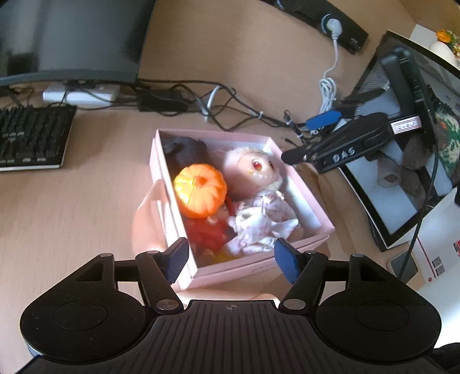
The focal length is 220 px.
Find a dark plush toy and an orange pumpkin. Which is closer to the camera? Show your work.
Dark plush toy: at (182, 152), depth ≈ 25.2 cm
Orange pumpkin: at (200, 186), depth ≈ 20.7 cm
Comparison: 20.7 < 25.2
Closer to the camera: orange pumpkin
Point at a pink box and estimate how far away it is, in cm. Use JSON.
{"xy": [313, 220], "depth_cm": 28.1}
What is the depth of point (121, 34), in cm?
23.4
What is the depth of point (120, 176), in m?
0.276
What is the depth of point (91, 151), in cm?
28.3
